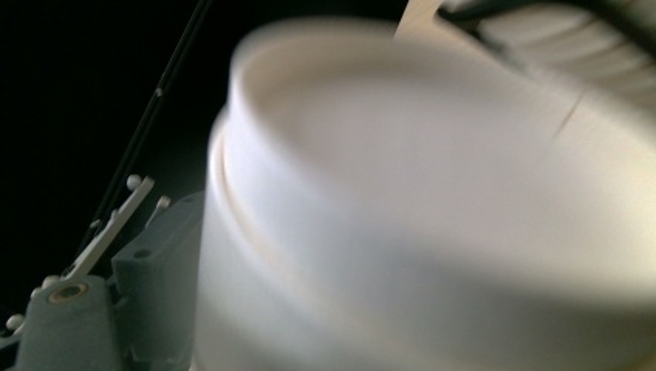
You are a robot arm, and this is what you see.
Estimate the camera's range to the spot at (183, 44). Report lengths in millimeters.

1138 mm

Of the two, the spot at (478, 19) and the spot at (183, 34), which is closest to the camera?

the spot at (478, 19)

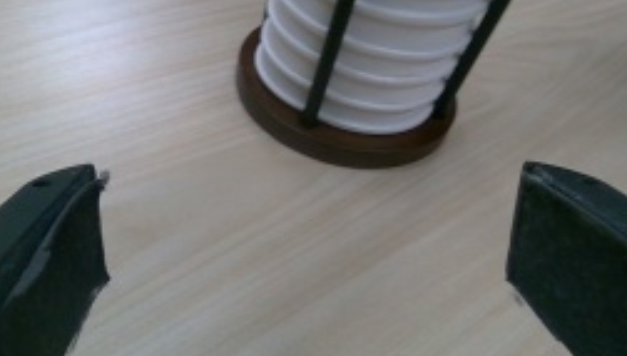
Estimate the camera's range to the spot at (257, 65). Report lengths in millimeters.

243 mm

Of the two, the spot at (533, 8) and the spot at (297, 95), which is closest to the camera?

the spot at (297, 95)

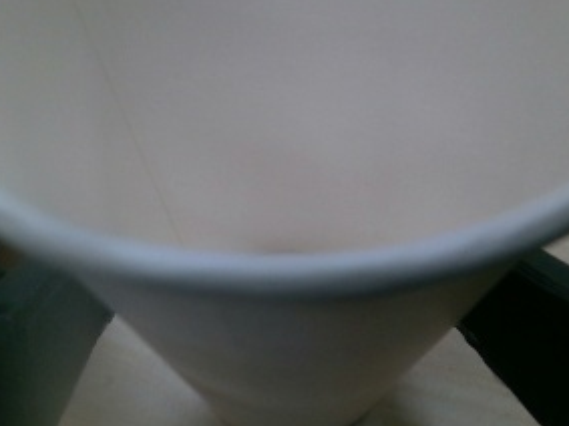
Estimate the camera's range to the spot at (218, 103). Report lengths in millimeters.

106 mm

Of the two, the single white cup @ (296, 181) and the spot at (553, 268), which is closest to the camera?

the spot at (553, 268)

